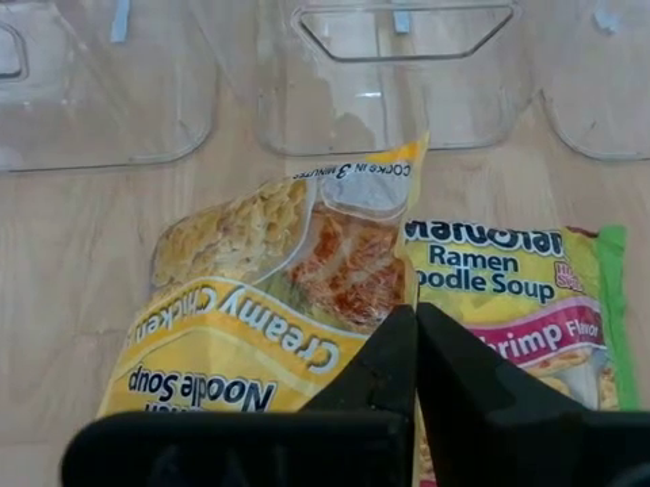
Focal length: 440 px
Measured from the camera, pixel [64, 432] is 18.7 centimetres away.
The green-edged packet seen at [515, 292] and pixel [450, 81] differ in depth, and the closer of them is the green-edged packet seen at [515, 292].
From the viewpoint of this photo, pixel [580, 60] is 25.2 centimetres away.
